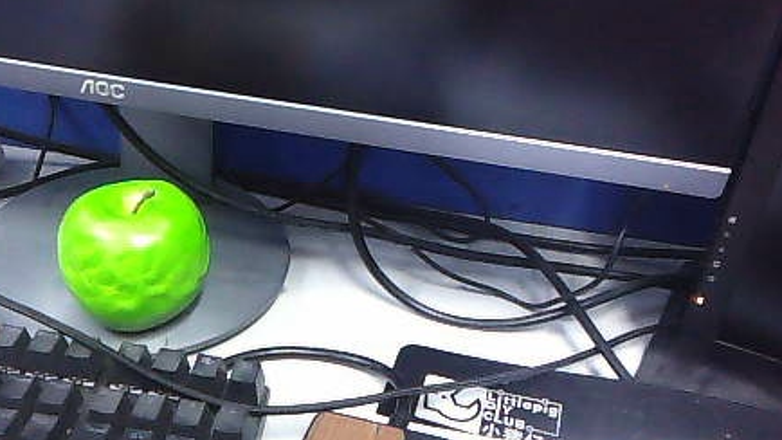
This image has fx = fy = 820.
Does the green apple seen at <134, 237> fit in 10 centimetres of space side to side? Yes
